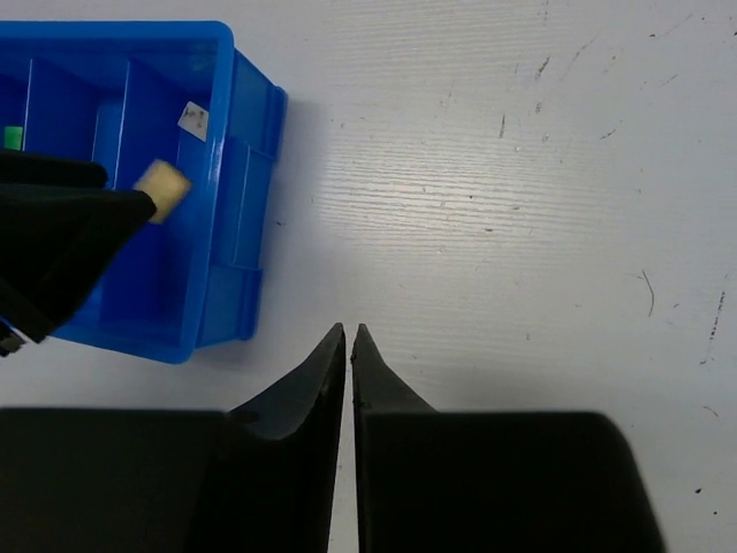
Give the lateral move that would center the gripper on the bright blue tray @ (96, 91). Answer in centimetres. Something like 21.8 centimetres left.
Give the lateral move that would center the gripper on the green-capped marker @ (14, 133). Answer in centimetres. Something like 29.3 centimetres left.
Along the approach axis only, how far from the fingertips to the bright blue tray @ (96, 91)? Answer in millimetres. About 268 millimetres along the axis.
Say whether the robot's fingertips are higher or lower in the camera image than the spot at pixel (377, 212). The robot's fingertips are lower in the camera image.
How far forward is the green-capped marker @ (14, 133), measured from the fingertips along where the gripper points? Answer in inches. Something like 9.9 inches.
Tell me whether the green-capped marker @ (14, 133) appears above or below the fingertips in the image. The green-capped marker @ (14, 133) appears above the fingertips in the image.
